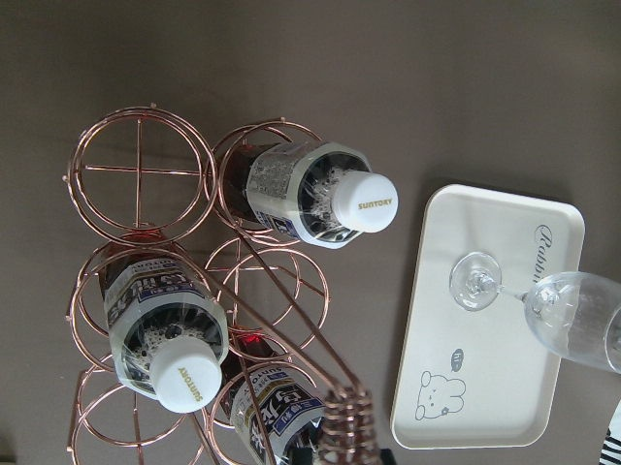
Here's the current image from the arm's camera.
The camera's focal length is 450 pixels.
Find the distance between pixel (531,434) and the camera.
Answer: 57.1 centimetres.
How far back from the lens is pixel (330,326)?
Answer: 48.6 centimetres.
what's the real distance pixel (531,434) to pixel (387,59)
Answer: 49.1 centimetres.
Report the depth value at pixel (429,326).
Answer: 51.9 centimetres.
please estimate depth for pixel (12,110)
Answer: 38.4 centimetres.
Looking at this photo, what's the depth of pixel (463,359)?
Answer: 53.7 centimetres.
Compute the depth of pixel (387,59) in camera coordinates.
Answer: 47.2 centimetres.
I want to know how far pixel (366,180) is from the camera.
Answer: 24.8 centimetres.
